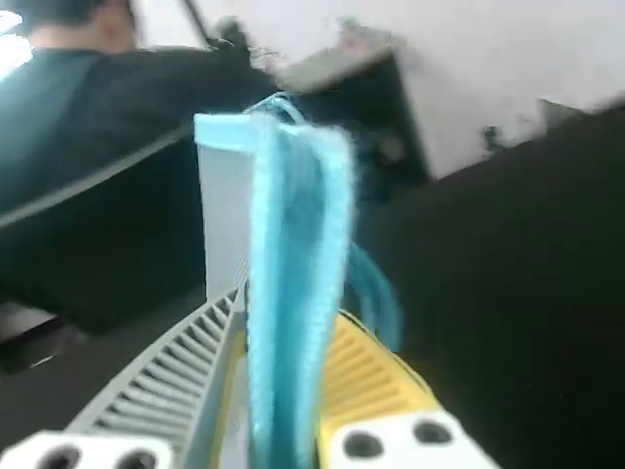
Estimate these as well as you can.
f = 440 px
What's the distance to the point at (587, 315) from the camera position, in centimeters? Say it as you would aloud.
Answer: twenty-seven centimetres
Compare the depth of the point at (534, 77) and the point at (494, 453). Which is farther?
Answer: the point at (534, 77)
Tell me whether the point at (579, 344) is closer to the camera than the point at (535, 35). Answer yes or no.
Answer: yes
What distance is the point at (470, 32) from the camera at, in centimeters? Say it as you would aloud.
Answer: one hundred fifty-six centimetres
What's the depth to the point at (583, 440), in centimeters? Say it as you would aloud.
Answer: twenty-two centimetres
